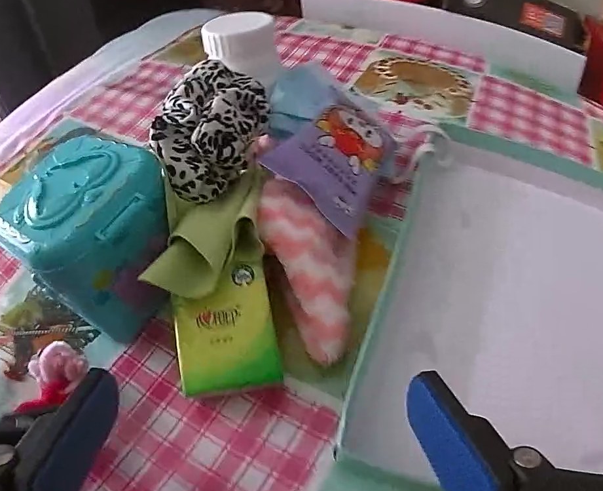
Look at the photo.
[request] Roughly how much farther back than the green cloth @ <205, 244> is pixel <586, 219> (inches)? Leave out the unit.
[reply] 2.3
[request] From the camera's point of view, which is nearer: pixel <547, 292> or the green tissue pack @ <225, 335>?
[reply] green tissue pack @ <225, 335>
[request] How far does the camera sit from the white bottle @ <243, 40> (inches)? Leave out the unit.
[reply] 9.1
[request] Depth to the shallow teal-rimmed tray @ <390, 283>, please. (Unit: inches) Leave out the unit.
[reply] 8.2
